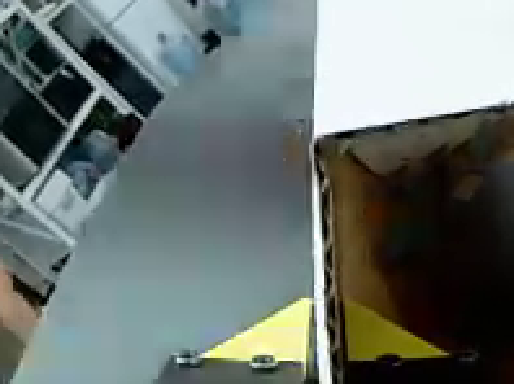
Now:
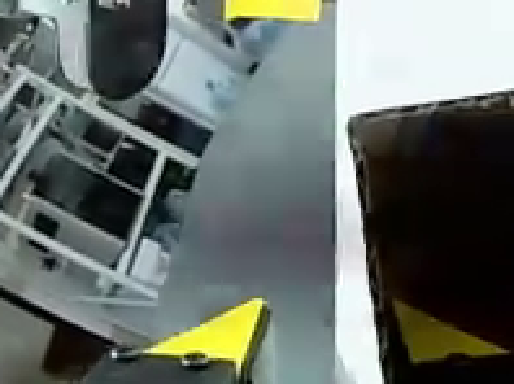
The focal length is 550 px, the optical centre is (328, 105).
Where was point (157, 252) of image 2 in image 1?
[66, 187]
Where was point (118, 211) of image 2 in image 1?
[41, 136]
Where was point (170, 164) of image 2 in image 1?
[102, 104]
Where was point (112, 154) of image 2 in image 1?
[50, 78]
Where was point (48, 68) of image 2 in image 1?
out of view
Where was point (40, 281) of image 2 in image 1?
out of view
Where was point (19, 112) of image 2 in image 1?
out of view
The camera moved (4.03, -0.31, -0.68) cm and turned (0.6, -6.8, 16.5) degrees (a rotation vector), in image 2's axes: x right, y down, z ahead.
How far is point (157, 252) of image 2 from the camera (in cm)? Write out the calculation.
In image 1: (66, 187)
Lens distortion: too large to triangulate
Depth by eye ≈ 311.4 cm
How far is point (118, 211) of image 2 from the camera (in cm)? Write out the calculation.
In image 1: (41, 136)
Lens distortion: too large to triangulate
Depth by eye ≈ 323.3 cm
